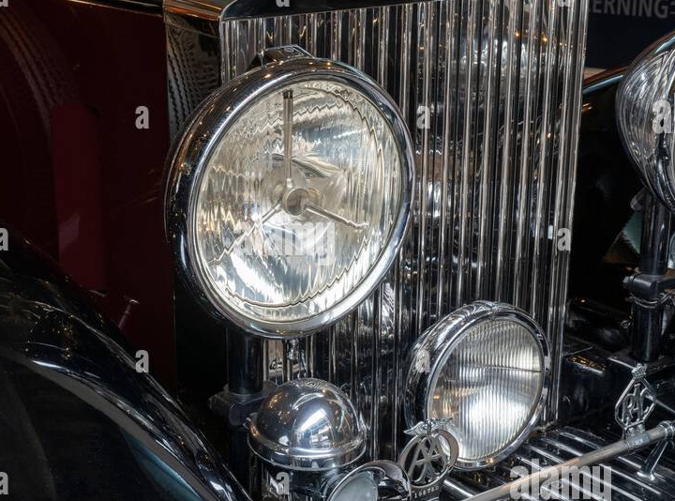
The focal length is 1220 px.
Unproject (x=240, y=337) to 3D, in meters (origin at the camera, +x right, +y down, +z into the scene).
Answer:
(-0.13, 0.12, 1.66)

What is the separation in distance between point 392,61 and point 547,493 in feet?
2.41

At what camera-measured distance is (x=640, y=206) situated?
2.30 m

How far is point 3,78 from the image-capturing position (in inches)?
84.5

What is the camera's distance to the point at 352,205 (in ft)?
5.43

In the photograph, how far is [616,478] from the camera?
2.09 m

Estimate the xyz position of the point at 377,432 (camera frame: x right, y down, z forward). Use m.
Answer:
(0.07, 0.30, 2.00)

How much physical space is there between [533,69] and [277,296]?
2.21 ft

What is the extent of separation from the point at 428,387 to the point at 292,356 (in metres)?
0.22

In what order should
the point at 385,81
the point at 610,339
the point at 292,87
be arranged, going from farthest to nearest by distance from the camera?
the point at 610,339 > the point at 385,81 > the point at 292,87

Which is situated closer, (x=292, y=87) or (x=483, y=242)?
(x=292, y=87)

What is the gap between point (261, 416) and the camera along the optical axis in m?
1.62

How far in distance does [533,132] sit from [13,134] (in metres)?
0.92

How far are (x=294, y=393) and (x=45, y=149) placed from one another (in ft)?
2.49

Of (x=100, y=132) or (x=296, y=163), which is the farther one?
(x=100, y=132)

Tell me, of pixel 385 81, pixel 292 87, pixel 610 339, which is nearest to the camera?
pixel 292 87

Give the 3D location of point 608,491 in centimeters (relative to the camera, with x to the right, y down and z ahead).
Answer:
(45, 40, 203)

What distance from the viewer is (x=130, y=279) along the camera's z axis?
1.99m

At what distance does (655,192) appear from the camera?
203 cm

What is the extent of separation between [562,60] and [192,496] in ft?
3.45

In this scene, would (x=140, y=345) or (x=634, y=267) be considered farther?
(x=634, y=267)

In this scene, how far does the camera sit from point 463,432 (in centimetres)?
191

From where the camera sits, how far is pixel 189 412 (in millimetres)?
1929
